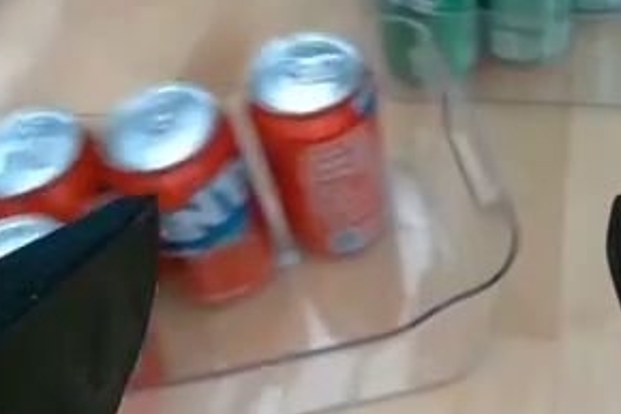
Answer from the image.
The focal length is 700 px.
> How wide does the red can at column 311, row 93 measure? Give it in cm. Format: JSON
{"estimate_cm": 5.8}
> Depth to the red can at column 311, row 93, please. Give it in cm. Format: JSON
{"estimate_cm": 32.0}
